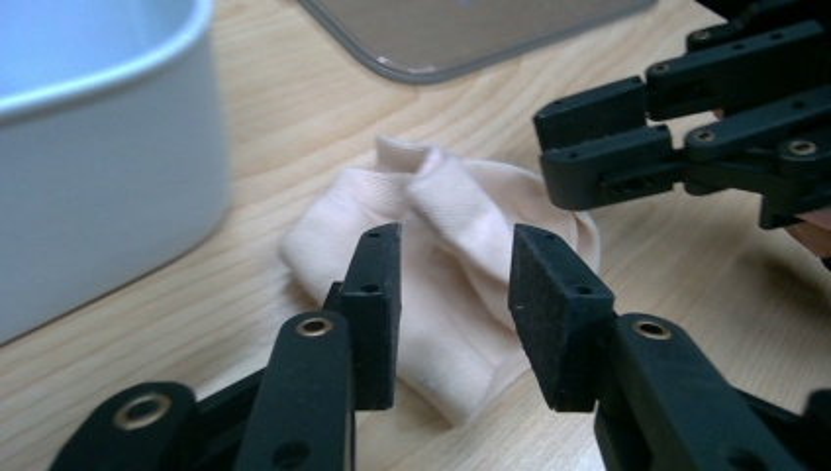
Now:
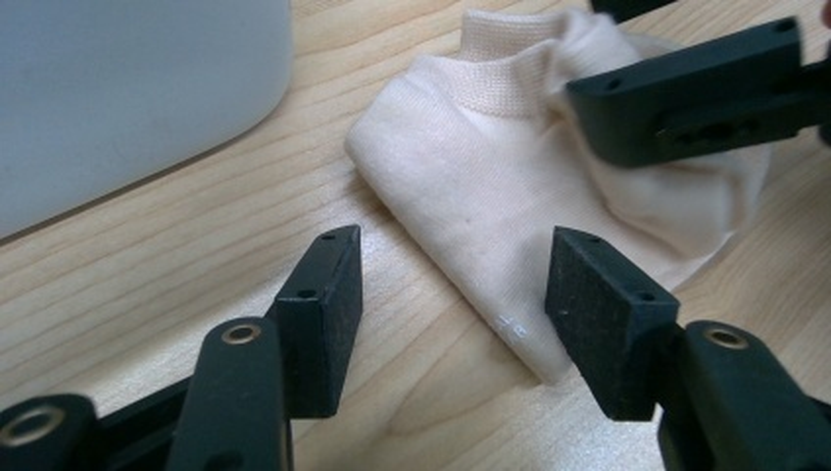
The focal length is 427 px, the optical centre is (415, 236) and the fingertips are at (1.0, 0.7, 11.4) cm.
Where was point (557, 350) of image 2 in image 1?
[464, 397]
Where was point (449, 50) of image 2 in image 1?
[367, 165]
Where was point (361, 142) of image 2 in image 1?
[293, 247]
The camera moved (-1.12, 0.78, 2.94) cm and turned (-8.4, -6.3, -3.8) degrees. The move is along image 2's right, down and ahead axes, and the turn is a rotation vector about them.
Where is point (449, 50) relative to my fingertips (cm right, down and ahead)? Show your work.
In image 1: (367, 165)
Lens distortion: small
With the camera's turn undone = (367, 165) rotated by (8.4, 6.3, 3.8) degrees = (420, 98)
Disparity in y = 98 − 50 = 48 px
Pixels from centre = 98 − 236 = -138 px
Depth = (focal length × move down − pixels from centre × move ahead) / disparity = (427 × 0.78 − (-138) × 2.94) / 48 = (333.06 − (-405.72)) / 48 = 738.78 / 48 = 15.4 cm
Right of the camera = (x − centre x) × depth / focal length = (449 − 415) × 15.4 / 427 = 1.2 cm
Down from the camera = (y − centre y) × depth / focal length = (50 − 236) × 15.4 / 427 = -6.7 cm
Offset = (right, down, depth) − fingertips = (1.2, -6.7, 15.4) − (1.0, 0.7, 11.4) = (0.2, -7.4, 4.0) cm
Between the fingers? no
